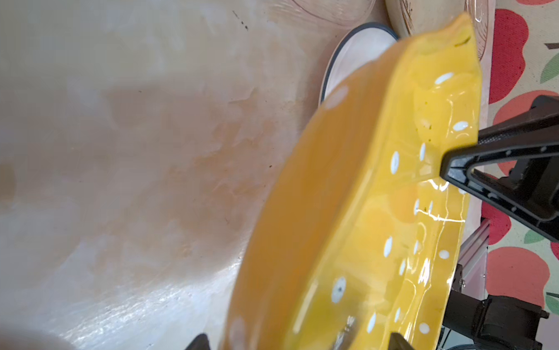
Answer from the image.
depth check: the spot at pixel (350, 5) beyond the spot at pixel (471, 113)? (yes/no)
Yes.
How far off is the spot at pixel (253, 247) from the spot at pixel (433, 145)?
Approximately 119 millimeters.
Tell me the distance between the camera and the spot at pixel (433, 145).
Approximately 147 millimeters.
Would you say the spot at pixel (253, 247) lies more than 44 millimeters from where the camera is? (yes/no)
Yes.
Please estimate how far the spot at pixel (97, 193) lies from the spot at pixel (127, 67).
Approximately 67 millimeters.
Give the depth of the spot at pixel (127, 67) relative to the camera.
Approximately 163 millimeters.
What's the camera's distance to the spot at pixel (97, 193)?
Approximately 159 millimeters.
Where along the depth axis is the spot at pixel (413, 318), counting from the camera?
Approximately 179 millimeters.
